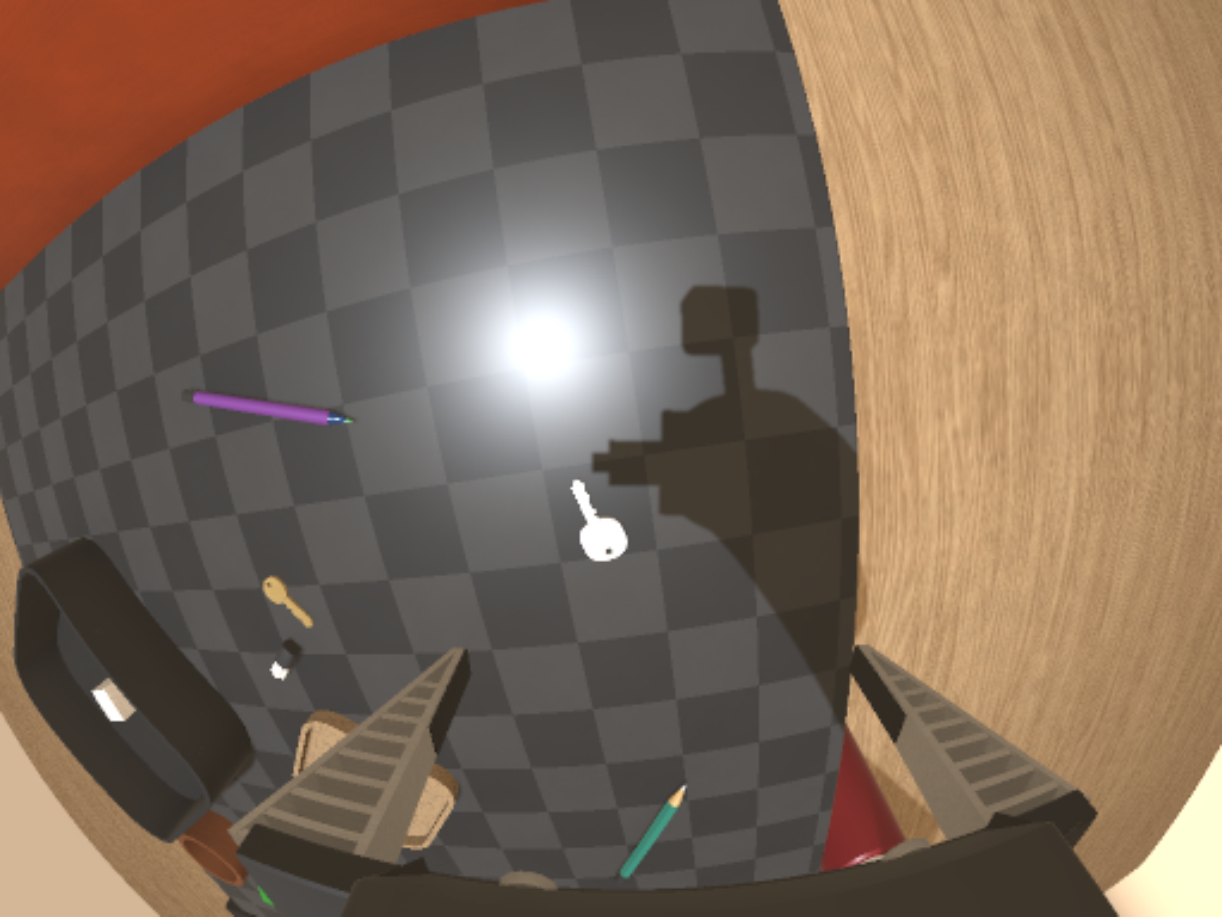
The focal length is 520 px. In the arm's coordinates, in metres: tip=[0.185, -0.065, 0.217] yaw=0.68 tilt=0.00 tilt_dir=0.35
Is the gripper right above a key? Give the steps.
Key: pixel (600, 528)
Going straight down, the gripper lands at: (636, 457)
Offset right in the image ~ -0.018 m
Offset up in the image ~ -0.038 m
Image right, in the arm's axes = (cos(yaw), sin(yaw)) = (cos(0.68), sin(0.68)) = (0.778, 0.629)
Image up, in the arm's axes = (-sin(yaw), cos(yaw)) = (-0.629, 0.778)
Move = offset right * image right + offset up * image up = -0.018 * (0.778, 0.629) + (-0.038) * (-0.629, 0.778) = (0.010, -0.041) m
Goal = tip + move = (0.185, -0.065) + (0.010, -0.041) = (0.195, -0.106) m
Length of the move = sqrt(0.010**2 + (-0.041)**2) = 0.042 m
Lined up (within 0.02 m)? 0.042 >= 0.02, so no
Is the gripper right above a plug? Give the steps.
Plug: pixel (285, 660)
Going straight down, the gripper lands at: (636, 457)
Offset right in the image ~ -0.236 m
Offset up in the image ~ -0.144 m
Image right, in the arm's axes = (cos(yaw), sin(yaw)) = (cos(0.68), sin(0.68)) = (0.778, 0.629)
Image up, in the arm's axes = (-sin(yaw), cos(yaw)) = (-0.629, 0.778)
Move = offset right * image right + offset up * image up = -0.236 * (0.778, 0.629) + (-0.144) * (-0.629, 0.778) = (-0.093, -0.260) m
Goal = tip + move = (0.185, -0.065) + (-0.093, -0.260) = (0.092, -0.325) m
Length of the move = sqrt((-0.093)**2 + (-0.260)**2) = 0.276 m
Lined up (within 0.02 m)? 0.276 >= 0.02, so no
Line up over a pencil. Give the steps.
Pencil: pixel (647, 837)
Going straight down, the gripper lands at: (636, 457)
Offset right in the image ~ 0.020 m
Offset up in the image ~ -0.302 m
Image right, in the arm's axes = (cos(yaw), sin(yaw)) = (cos(0.68), sin(0.68)) = (0.778, 0.629)
Image up, in the arm's axes = (-sin(yaw), cos(yaw)) = (-0.629, 0.778)
Move = offset right * image right + offset up * image up = 0.020 * (0.778, 0.629) + (-0.302) * (-0.629, 0.778) = (0.206, -0.222) m
Goal = tip + move = (0.185, -0.065) + (0.206, -0.222) = (0.391, -0.287) m
Length of the move = sqrt(0.206**2 + (-0.222)**2) = 0.303 m
Already lined up (within 0.02 m)? 0.303 >= 0.02, so no
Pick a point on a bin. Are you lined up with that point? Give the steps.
Bin: pixel (139, 677)
Going straight down, the gripper lands at: (636, 457)
Offset right in the image ~ -0.379 m
Offset up in the image ~ -0.169 m
Image right, in the arm's axes = (cos(yaw), sin(yaw)) = (cos(0.68), sin(0.68)) = (0.778, 0.629)
Image up, in the arm's axes = (-sin(yaw), cos(yaw)) = (-0.629, 0.778)
Move = offset right * image right + offset up * image up = -0.379 * (0.778, 0.629) + (-0.169) * (-0.629, 0.778) = (-0.189, -0.370) m
Goal = tip + move = (0.185, -0.065) + (-0.189, -0.370) = (-0.004, -0.435) m
Length of the move = sqrt((-0.189)**2 + (-0.370)**2) = 0.415 m
Lined up (within 0.02 m)? 0.415 >= 0.02, so no
